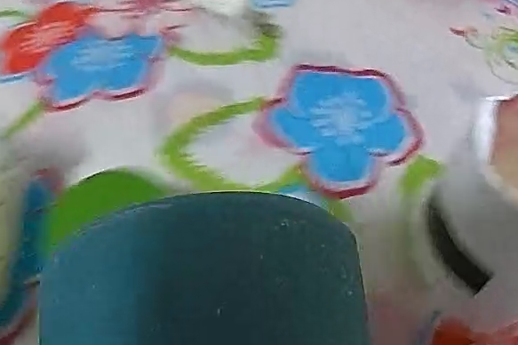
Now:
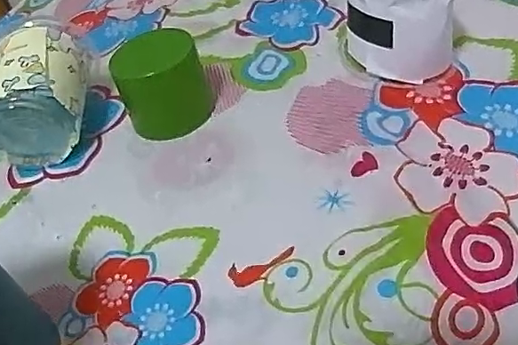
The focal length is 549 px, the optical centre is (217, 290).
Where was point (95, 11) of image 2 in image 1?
[78, 4]
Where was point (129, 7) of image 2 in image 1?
[124, 12]
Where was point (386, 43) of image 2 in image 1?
[472, 286]
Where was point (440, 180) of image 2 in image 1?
out of view
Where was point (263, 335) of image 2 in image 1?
out of view
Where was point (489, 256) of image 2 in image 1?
out of view
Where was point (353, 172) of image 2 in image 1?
out of view
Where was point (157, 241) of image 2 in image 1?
out of view
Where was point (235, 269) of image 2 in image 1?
out of view
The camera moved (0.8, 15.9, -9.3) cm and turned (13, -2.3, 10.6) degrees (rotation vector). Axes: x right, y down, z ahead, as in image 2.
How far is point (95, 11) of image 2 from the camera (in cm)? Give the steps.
In image 1: (78, 4)
Lens distortion: too large to triangulate
Depth ≈ 43.8 cm
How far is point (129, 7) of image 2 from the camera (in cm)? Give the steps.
In image 1: (124, 12)
Lens distortion: too large to triangulate
Depth ≈ 42.5 cm
